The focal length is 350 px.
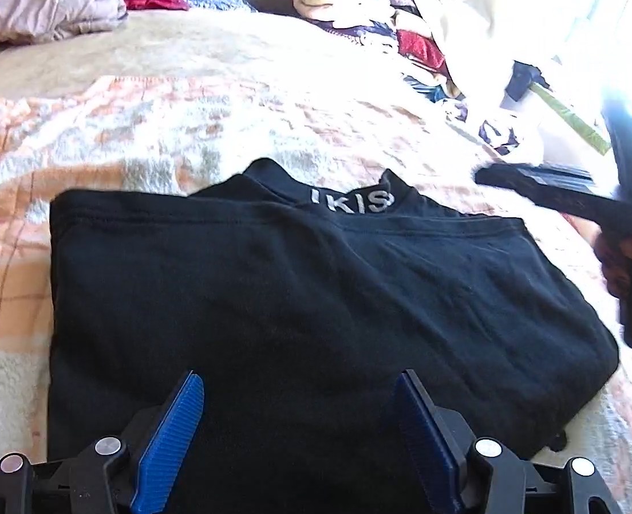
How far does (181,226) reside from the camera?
7.02 inches

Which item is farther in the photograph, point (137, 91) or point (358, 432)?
point (137, 91)

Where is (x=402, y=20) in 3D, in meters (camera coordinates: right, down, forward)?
(0.426, -1.140, 1.379)

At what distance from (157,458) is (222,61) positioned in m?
0.672

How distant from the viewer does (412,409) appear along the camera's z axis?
97mm

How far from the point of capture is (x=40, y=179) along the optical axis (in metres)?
0.185

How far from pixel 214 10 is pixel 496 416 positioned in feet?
5.503

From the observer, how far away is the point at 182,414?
3.63 inches

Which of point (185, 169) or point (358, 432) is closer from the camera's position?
point (358, 432)

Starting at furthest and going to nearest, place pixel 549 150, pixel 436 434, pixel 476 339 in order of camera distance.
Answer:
pixel 549 150 > pixel 476 339 > pixel 436 434

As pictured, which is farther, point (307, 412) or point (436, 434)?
point (307, 412)

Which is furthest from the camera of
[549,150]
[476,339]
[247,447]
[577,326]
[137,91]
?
[549,150]

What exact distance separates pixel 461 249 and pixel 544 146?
1756mm

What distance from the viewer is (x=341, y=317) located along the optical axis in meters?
0.171

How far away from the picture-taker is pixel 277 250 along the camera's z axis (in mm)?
193

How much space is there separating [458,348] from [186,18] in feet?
4.107

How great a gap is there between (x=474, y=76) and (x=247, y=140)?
5.641 ft

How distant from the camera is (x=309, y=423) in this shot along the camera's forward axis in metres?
0.127

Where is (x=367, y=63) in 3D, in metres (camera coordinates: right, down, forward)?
(0.160, -0.588, 0.947)

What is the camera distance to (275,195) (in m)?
0.247

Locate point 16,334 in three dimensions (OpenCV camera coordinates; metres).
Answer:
(-0.150, 0.035, 0.126)

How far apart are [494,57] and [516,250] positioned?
70.40 inches

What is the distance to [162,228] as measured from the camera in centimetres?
17.0
